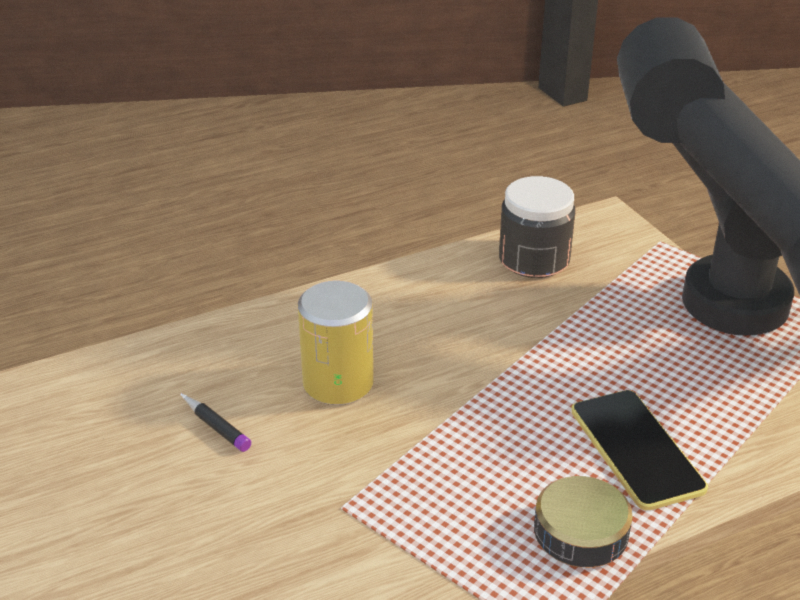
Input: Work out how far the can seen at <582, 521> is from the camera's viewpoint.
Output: 1007 mm
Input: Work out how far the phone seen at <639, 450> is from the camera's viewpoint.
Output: 1116 mm
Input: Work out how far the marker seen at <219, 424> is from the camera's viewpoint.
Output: 1140 mm
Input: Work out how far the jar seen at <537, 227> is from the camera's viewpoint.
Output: 1315 mm
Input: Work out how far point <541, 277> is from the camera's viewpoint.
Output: 1361 mm
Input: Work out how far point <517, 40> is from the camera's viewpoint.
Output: 3733 mm
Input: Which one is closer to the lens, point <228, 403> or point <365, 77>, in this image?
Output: point <228, 403>
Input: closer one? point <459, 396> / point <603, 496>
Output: point <603, 496>
